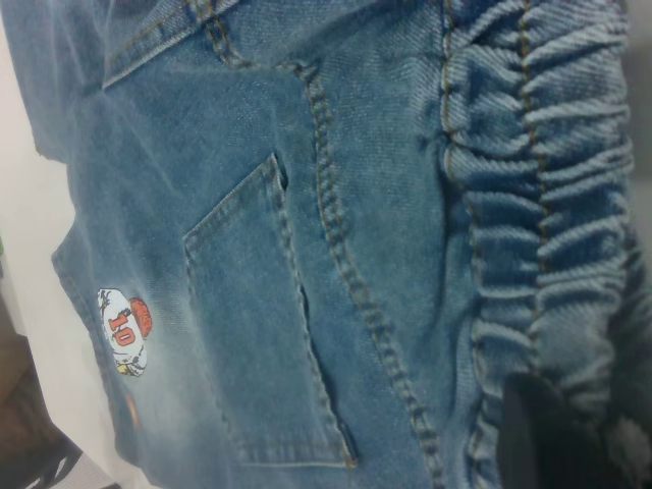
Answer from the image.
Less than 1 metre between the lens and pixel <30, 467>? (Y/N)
N
